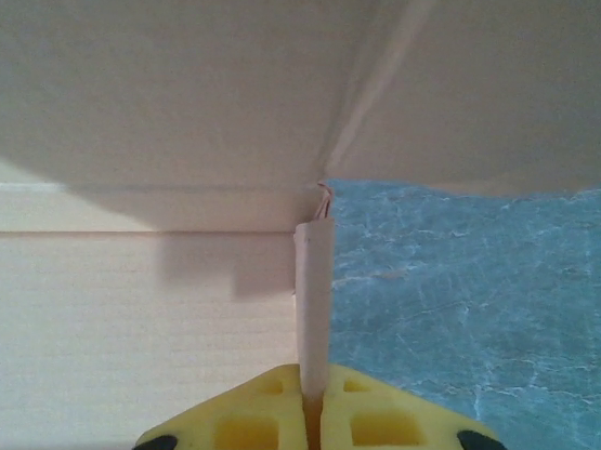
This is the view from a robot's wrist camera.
[request] Compare the depth of the surface at (209, 419) and the surface at (462, 407); which is closer to the camera? Tell me briefly.
[reply] The surface at (209, 419) is nearer the lens.
[request] Can you tell how far the surface at (403, 266) is from the camera? Measure in inches. Tell me briefly.
[reply] Looks like 14.1 in.
[request] Which of the surface at (574, 238) or the surface at (325, 385) is the shorter distance from the camera? Tell me briefly.
[reply] The surface at (325, 385) sits closer.
[request] I need to know which is nearer the camera, the surface at (470, 269) or the surface at (375, 211). Tell me briefly.
[reply] That would be the surface at (470, 269).
[request] I want to know how far the surface at (403, 266) is from the surface at (574, 238). Measure in inches. Tell me briefly.
[reply] Just about 5.1 in.
